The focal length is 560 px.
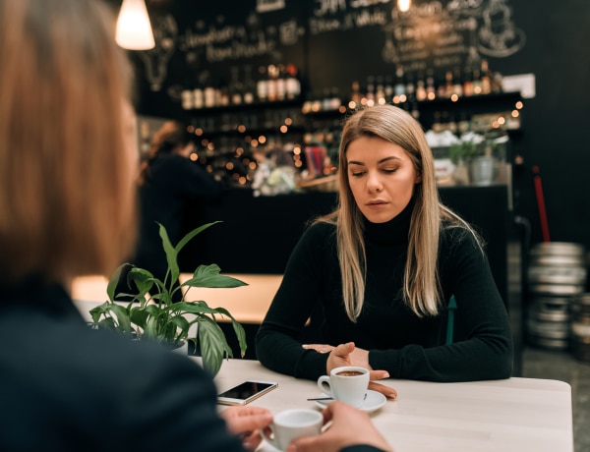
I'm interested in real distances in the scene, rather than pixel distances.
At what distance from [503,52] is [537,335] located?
273 cm

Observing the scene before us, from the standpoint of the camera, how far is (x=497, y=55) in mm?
5508

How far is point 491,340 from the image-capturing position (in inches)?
58.8

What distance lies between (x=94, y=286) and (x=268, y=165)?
1503mm

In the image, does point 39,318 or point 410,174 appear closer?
point 39,318

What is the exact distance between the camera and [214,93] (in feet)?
22.1

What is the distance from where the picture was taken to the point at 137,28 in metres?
3.85

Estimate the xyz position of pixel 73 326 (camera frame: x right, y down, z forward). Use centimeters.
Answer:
(-19, 8, 47)

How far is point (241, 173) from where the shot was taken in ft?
20.9

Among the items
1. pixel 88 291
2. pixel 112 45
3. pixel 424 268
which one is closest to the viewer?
pixel 112 45

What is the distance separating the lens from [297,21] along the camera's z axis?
6.49m

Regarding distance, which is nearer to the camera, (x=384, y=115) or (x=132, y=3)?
(x=384, y=115)

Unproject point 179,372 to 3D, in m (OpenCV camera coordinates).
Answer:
(-0.09, 0.12, 0.46)

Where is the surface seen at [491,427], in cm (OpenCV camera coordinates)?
(37, 38, 105)

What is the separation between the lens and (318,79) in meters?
6.36

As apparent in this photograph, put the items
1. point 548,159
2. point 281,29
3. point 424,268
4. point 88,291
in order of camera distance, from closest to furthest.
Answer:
point 424,268 < point 88,291 < point 548,159 < point 281,29

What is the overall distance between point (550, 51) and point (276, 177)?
331 cm

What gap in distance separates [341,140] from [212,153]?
4.88 meters

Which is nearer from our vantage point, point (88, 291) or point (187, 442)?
point (187, 442)

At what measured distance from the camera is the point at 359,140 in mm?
1845

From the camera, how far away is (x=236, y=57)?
22.6ft

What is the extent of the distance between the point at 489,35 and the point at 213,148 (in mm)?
3311

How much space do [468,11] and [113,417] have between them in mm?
6014
